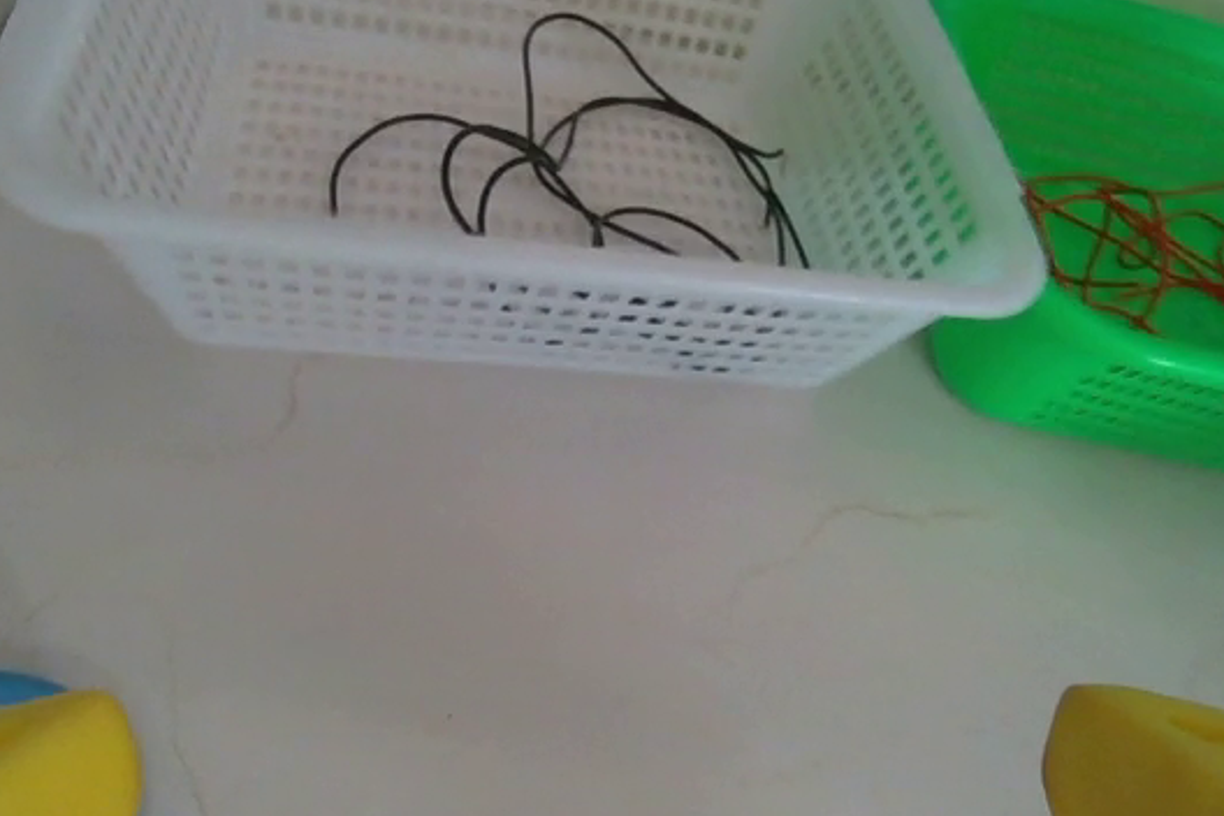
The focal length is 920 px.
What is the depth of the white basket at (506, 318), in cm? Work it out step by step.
Real size ≈ 35.4 cm
Edges: (1, 68), (998, 141)
Size in pixels = √((998 − 1)² + (141 − 68)²) = 1000 px
Depth = focal length × real size ÷ size in pixels = 920 × 35.4 ÷ 1000 = 32.6 cm
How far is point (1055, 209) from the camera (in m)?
0.51
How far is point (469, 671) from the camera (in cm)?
30.1
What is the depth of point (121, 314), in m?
0.35
